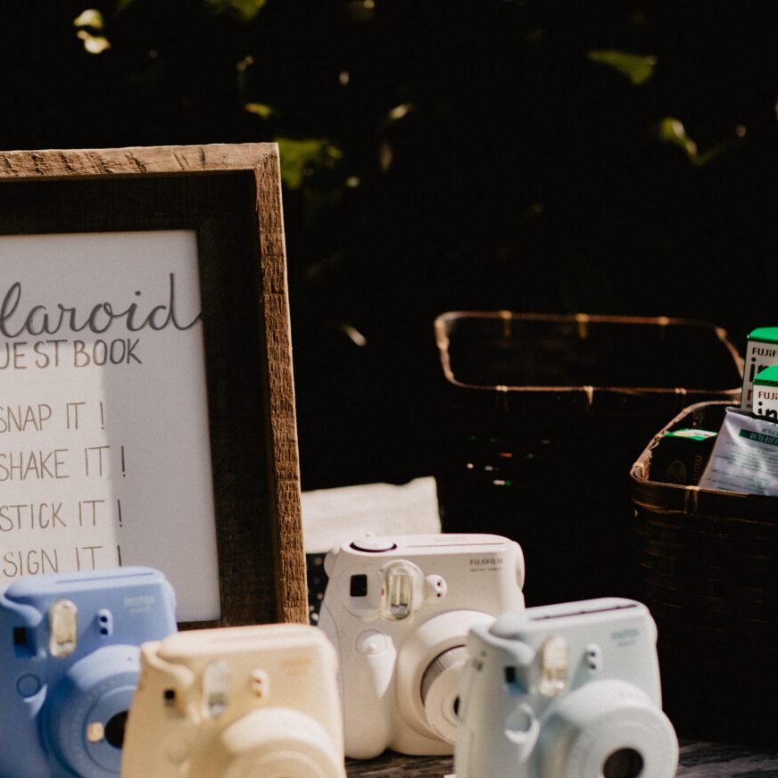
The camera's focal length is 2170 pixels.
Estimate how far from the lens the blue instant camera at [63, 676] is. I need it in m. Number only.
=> 1.14
